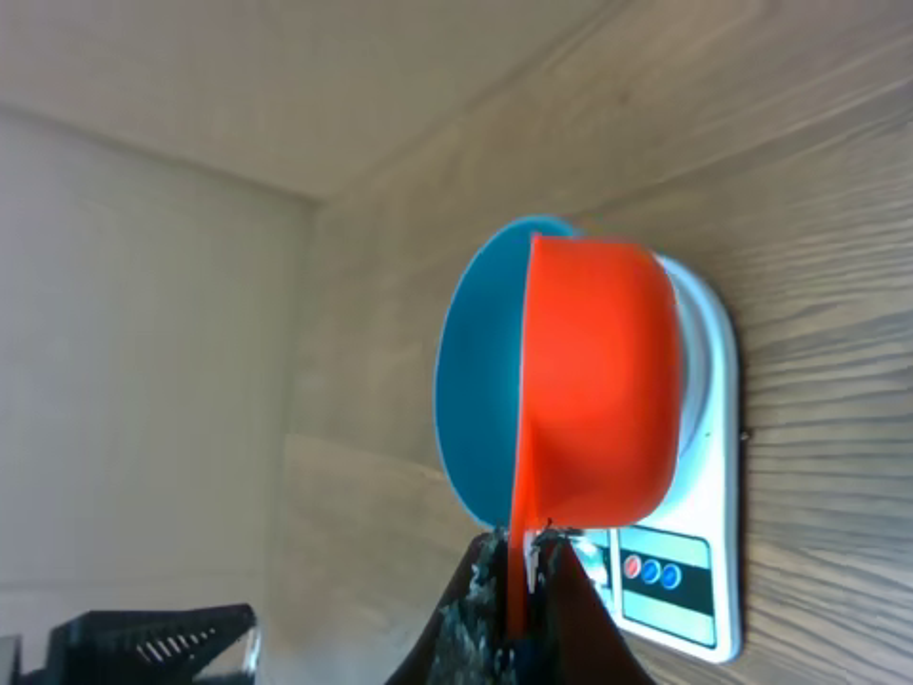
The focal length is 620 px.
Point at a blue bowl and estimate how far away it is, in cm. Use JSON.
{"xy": [476, 383], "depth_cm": 40.2}
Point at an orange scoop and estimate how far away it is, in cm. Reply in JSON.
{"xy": [611, 488], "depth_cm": 10.3}
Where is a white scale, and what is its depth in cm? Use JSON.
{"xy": [662, 564], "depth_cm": 33.4}
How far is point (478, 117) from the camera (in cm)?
61.8
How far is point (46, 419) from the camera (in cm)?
83.6
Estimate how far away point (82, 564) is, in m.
0.866
